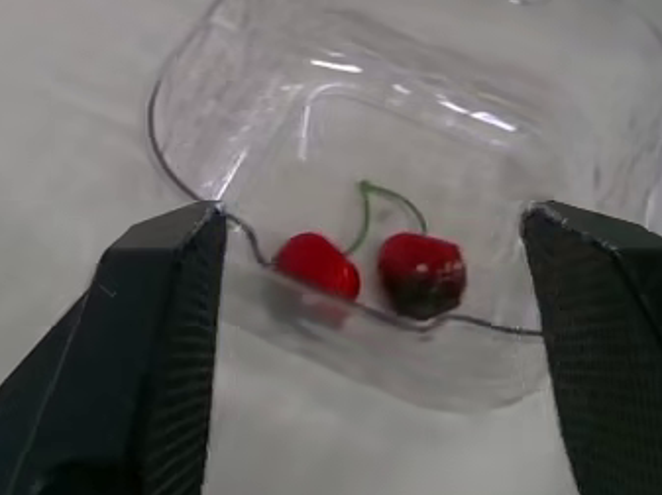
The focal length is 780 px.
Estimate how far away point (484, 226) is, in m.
0.303
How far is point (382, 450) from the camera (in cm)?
24.1
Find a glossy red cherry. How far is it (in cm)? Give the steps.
Position in the image: (423, 268)
Edges: (380, 275), (466, 275)
Size in the image = 466 − 380 = 86 px
Real size ≈ 2.9 cm
Depth = focal length × real size ÷ size in the image = 780 × 2.9 ÷ 86 = 26.3 cm
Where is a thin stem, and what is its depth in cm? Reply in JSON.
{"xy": [370, 189], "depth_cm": 30.5}
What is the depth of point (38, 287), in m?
0.263
